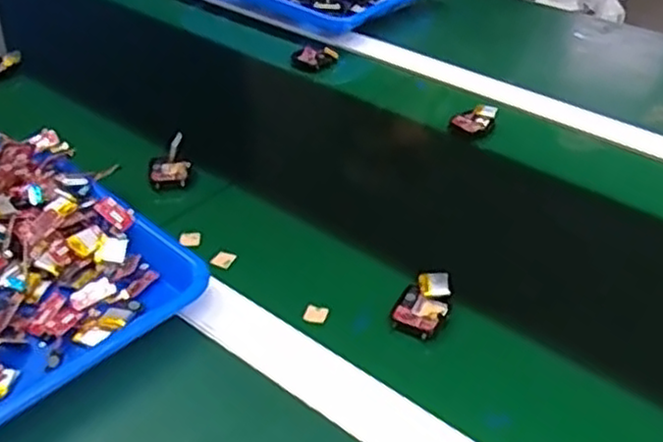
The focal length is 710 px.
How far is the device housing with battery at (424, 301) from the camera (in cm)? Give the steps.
Opposite edges: (422, 272), (423, 340)
True size ≈ 4.9 cm
Size in pixels = √((423 − 422)² + (340 − 272)²) = 68 px
Distance from the camera = focal length × true size ÷ size in pixels = 710 × 4.9 ÷ 68 = 51.2 cm
